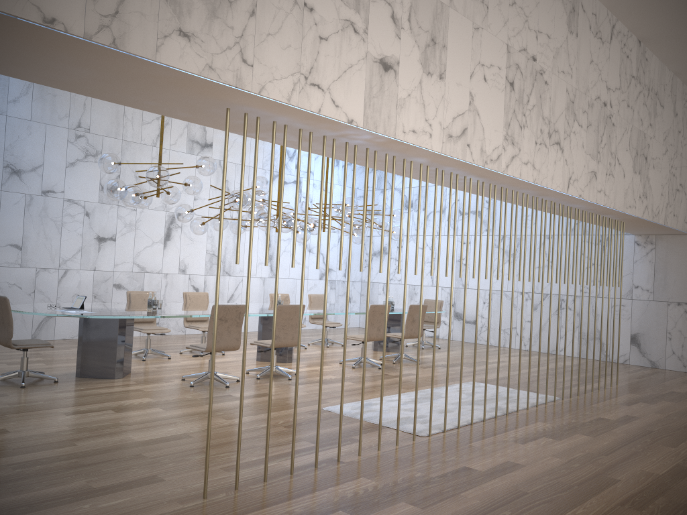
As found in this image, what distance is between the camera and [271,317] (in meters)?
9.31

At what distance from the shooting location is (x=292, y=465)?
4.22 metres

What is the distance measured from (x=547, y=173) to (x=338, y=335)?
8199 mm

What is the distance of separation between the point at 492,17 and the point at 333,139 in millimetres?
2269

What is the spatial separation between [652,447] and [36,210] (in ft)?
31.9

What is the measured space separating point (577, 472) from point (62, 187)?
9444 millimetres

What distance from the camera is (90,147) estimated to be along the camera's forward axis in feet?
35.6

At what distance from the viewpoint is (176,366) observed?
332 inches

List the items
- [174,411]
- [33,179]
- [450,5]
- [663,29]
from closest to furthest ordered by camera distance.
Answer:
[450,5] < [174,411] < [663,29] < [33,179]

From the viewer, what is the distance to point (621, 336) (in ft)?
37.8

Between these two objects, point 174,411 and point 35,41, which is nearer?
point 35,41

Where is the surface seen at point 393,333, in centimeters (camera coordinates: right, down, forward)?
(86, 131, 1025)

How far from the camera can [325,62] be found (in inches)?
157

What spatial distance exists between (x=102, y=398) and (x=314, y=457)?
9.19 ft

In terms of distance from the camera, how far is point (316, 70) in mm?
3942

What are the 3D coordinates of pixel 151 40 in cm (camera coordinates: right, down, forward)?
(-99, -113, 309)

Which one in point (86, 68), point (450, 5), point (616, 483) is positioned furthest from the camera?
point (450, 5)

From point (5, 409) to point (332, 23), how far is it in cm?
459

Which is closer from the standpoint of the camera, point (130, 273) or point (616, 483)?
point (616, 483)

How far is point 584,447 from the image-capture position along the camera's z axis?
535cm

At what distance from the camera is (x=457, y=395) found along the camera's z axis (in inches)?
287

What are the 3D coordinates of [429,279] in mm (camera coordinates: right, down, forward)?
(2119, 557, 14736)

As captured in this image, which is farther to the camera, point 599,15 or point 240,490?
point 599,15
